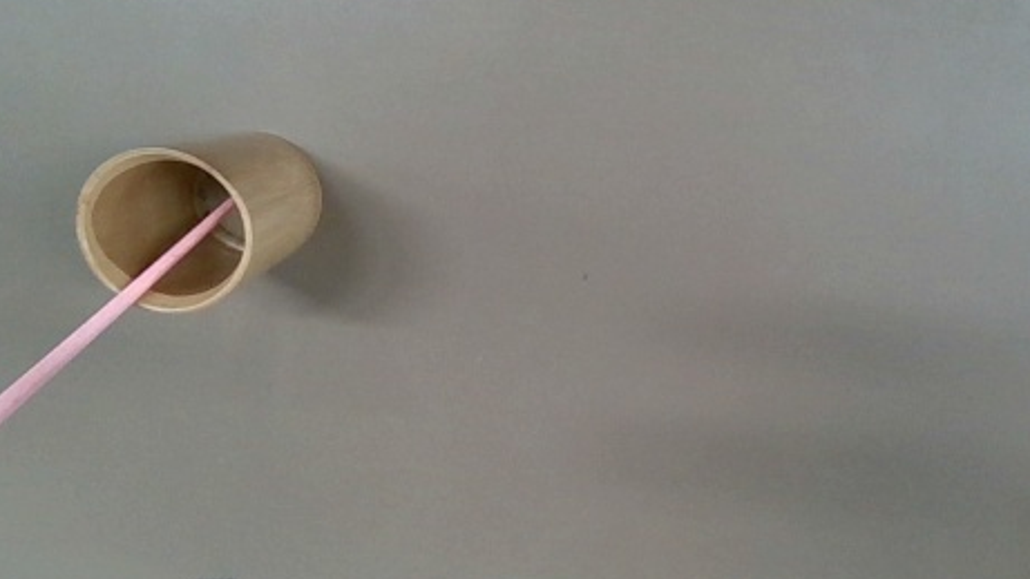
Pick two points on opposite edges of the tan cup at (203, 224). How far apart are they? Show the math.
Actual span ≈ 13.3 cm
Endpoints: (81, 242), (320, 207)
Apparent span = √((320 − 81)² + (242 − 207)²) = 242 px
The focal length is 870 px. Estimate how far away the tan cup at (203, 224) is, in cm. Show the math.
Distance = focal length × actual span / apparent span = 870 × 13.3 / 242 = 47.8 cm
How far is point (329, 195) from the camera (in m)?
0.537
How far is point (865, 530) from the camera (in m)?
0.590
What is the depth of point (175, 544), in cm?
59.5
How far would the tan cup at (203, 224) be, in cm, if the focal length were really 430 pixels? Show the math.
Distance = focal length × actual span / apparent span = 430 × 13.3 / 242 = 23.6 cm
